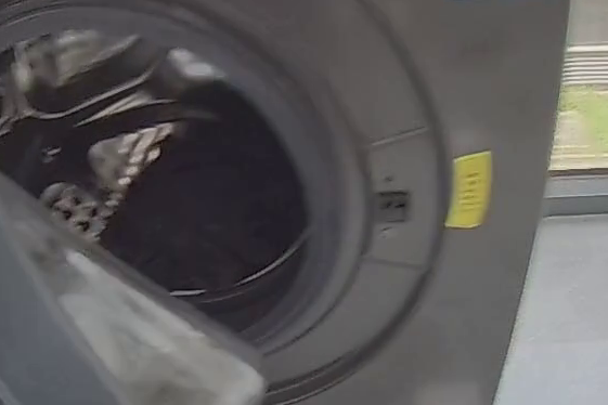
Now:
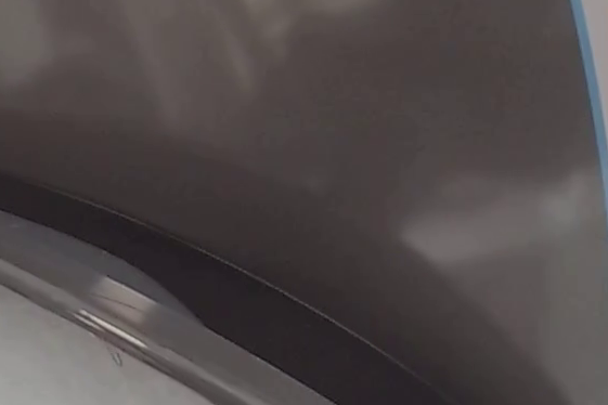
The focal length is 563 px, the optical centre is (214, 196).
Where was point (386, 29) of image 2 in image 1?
out of view
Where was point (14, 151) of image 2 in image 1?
out of view
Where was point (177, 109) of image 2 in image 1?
out of view
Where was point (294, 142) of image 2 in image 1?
out of view
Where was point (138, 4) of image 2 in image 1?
out of view
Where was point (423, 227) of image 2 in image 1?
out of view
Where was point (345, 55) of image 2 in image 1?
out of view
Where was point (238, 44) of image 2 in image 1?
out of view
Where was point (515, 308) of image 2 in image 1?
out of view
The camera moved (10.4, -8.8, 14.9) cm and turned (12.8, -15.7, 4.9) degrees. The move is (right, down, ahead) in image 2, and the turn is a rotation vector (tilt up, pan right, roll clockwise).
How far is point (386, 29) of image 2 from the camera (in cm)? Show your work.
Same point in image 1: out of view, so can't triangulate
Estimated depth ≈ 8.7 cm
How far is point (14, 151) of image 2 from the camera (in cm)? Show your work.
Same point in image 1: out of view, so can't triangulate
Estimated depth ≈ 12.7 cm
